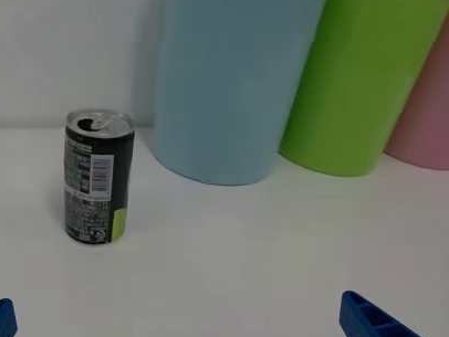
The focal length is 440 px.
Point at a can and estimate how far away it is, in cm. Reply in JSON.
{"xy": [98, 176], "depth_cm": 32.8}
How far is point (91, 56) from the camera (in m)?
0.512
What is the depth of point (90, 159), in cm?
32.1
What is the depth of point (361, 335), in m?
0.129
